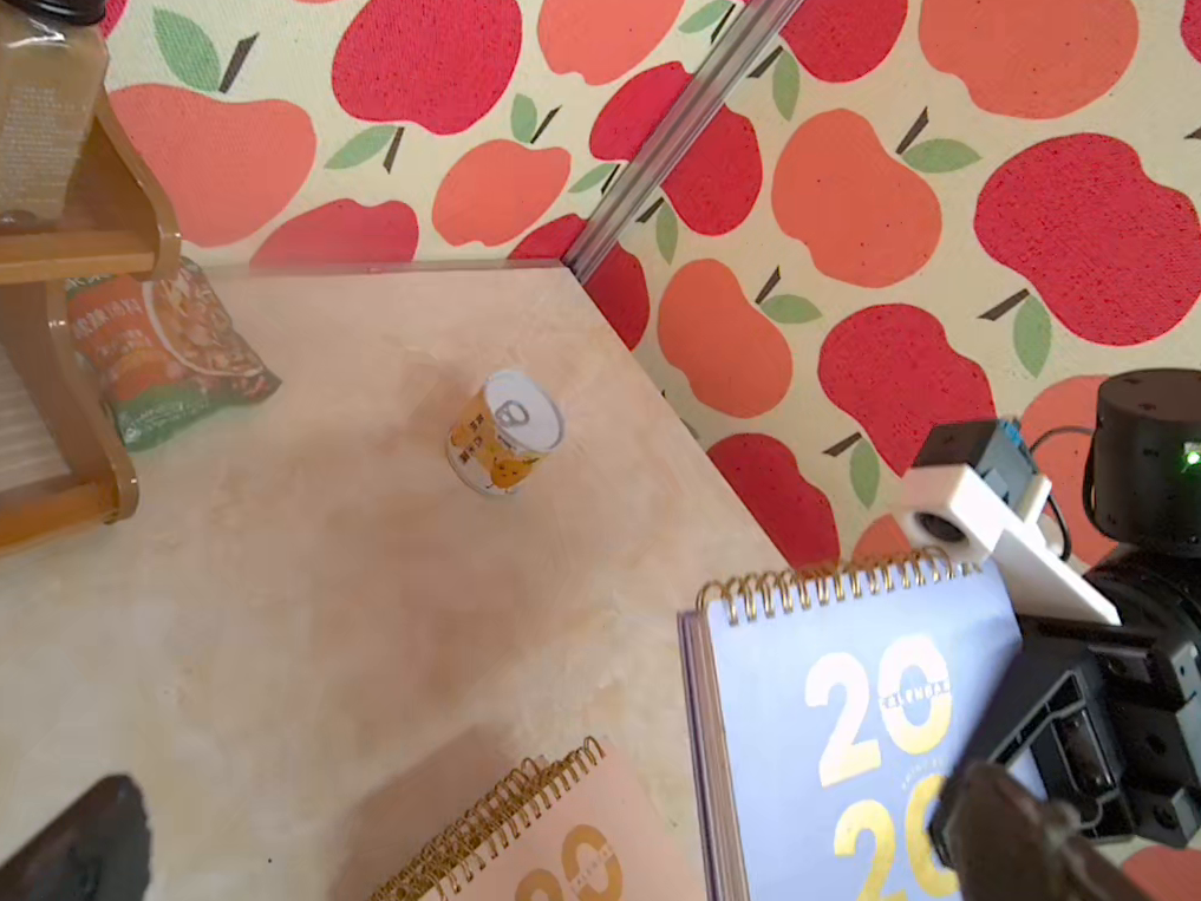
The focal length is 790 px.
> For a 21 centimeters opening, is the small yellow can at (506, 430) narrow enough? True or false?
true
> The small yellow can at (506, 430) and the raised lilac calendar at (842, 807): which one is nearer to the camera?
the raised lilac calendar
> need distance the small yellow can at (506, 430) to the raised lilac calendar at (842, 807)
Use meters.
about 0.369 meters
